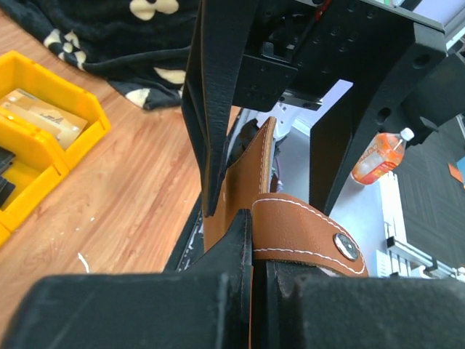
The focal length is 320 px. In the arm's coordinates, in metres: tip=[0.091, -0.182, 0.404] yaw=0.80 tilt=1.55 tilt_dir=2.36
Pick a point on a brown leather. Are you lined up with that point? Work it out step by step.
Brown leather: pixel (293, 230)
Where the gripper would land if lowered vertically: below the picture
Gap right in the picture ≈ -0.013 m
Gap up in the picture ≈ -0.034 m (measured parallel to the ground, though from here the point appears above the landing spot)
Picture right, in the arm's axes = (cos(yaw), sin(yaw)) = (cos(0.80), sin(0.80)) = (0.697, 0.717)
Picture up, in the arm's axes = (-sin(yaw), cos(yaw)) = (-0.717, 0.697)
Move = gap right × picture right + gap up × picture up = -0.013 × (0.697, 0.717) + (-0.034) × (-0.717, 0.697) = (0.015, -0.033) m
New position = tip + move = (0.091, -0.182) + (0.015, -0.033) = (0.106, -0.215) m
Length of the move = √(0.015² + (-0.033)²) = 0.036 m
Lined up (within 0.02 m)? 0.036 ≥ 0.02, so no
